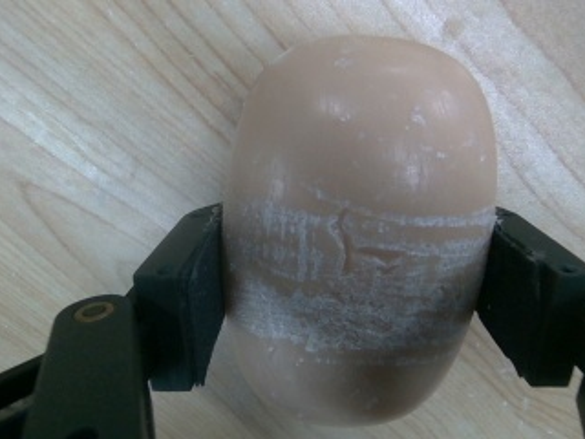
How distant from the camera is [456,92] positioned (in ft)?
0.20

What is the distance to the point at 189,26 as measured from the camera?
0.294 ft

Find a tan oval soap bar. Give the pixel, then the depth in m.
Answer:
[361, 229], 0.061 m

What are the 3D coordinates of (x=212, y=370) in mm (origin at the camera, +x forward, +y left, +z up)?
(119, 23, -44)

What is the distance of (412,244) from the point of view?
0.06 metres

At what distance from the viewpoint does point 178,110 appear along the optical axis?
0.315 feet

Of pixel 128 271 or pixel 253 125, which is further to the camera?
pixel 128 271

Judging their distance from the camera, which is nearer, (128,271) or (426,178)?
(426,178)

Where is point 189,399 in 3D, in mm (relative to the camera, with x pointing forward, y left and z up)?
(124, 31, -55)

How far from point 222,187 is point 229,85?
0.03 meters

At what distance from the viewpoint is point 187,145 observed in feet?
0.32

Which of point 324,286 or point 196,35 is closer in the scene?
point 324,286

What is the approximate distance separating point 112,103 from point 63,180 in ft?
0.08

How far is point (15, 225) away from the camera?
11.2 cm

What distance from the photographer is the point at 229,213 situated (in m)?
0.08

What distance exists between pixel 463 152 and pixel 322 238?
0.03 metres

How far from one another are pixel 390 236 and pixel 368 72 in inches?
1.00

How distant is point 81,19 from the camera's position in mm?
92
